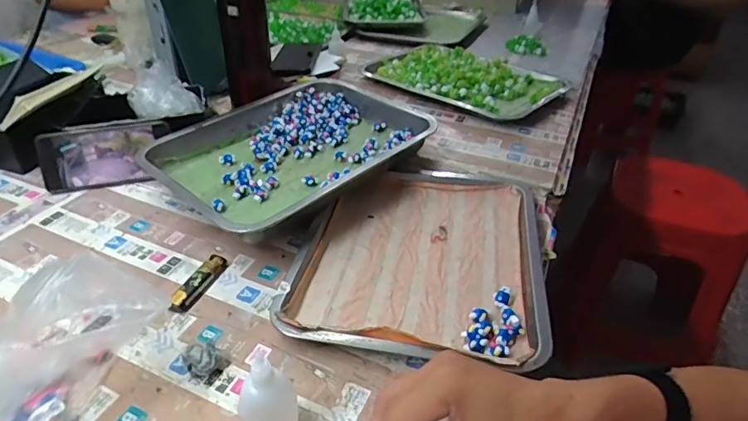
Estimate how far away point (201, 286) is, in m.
0.51
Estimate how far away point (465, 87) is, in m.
0.89
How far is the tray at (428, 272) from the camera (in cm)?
55.7
